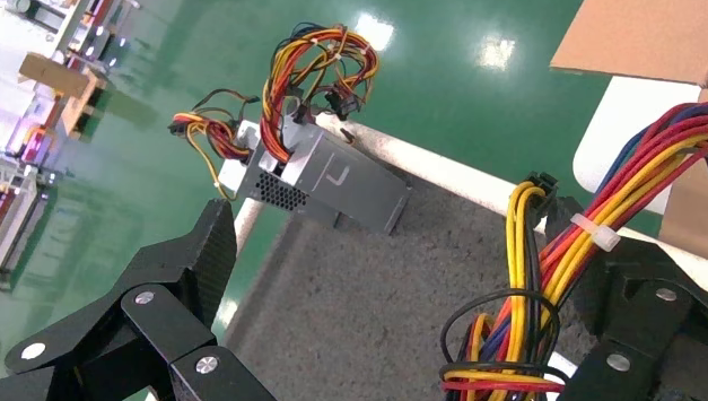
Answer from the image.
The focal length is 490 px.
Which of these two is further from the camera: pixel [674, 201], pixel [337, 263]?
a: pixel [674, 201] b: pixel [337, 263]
b

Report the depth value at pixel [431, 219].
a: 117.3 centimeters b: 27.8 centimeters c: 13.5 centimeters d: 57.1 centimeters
d

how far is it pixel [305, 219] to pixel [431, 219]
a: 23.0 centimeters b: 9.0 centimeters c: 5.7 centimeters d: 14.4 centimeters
a

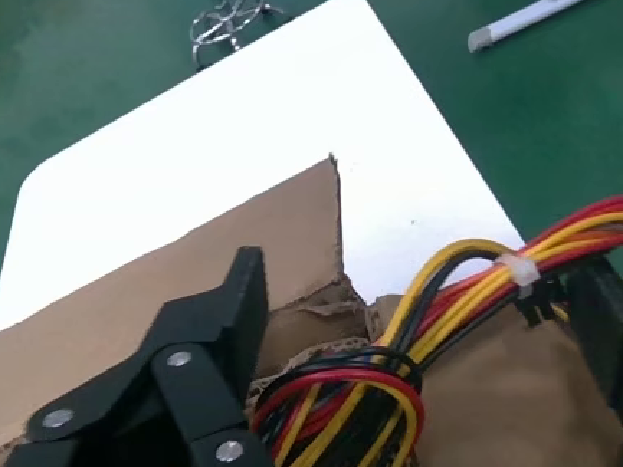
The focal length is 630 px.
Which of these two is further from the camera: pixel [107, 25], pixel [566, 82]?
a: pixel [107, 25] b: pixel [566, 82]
a

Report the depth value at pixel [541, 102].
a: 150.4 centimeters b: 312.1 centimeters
a

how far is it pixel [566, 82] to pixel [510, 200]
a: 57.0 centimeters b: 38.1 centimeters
b

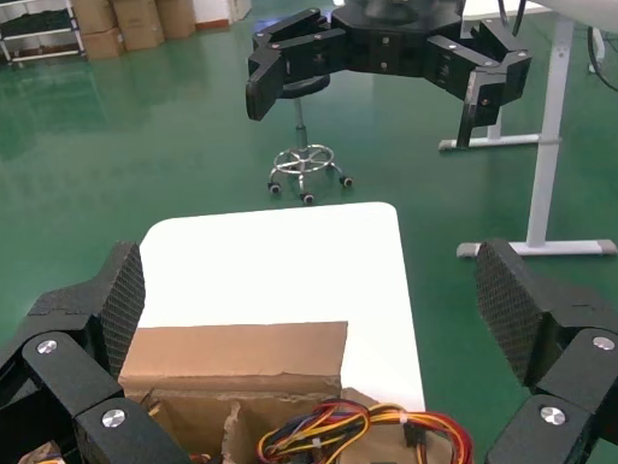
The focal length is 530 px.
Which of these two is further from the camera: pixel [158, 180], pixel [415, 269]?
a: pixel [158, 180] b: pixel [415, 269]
a

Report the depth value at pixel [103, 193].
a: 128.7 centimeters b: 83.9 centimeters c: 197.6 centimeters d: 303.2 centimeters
d

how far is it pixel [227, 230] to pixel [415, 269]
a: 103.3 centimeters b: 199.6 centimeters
a

